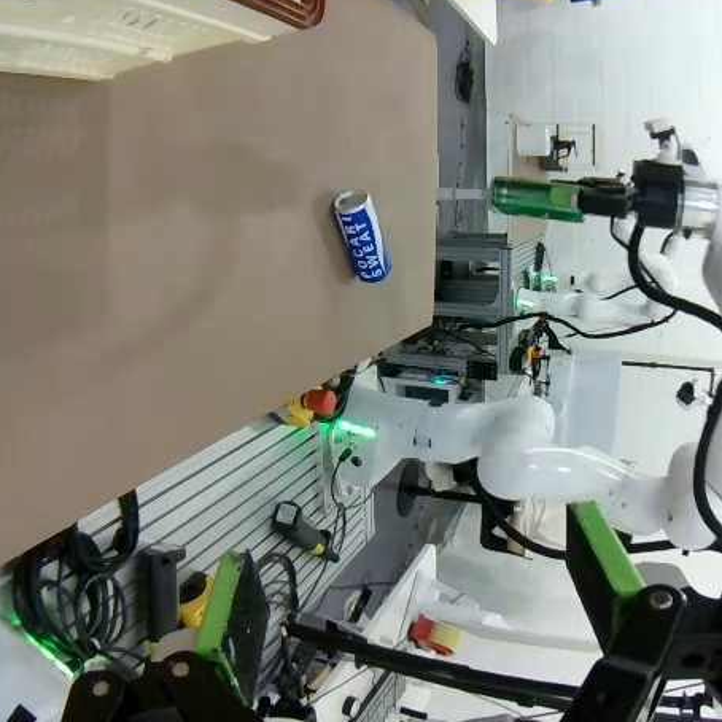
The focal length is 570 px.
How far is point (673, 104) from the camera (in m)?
3.601
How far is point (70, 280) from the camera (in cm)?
38.5
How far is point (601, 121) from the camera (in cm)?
388.5
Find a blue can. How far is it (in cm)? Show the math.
Pixel: (361, 236)
Endpoints: (344, 243), (380, 231)
Apparent size = sqrt((380 - 344)**2 + (243 - 231)**2) = 38 px
True size ~ 5.3 cm
Distance from the camera = focal length * true size / apparent size = 570 * 5.3 / 38 = 79.5 cm
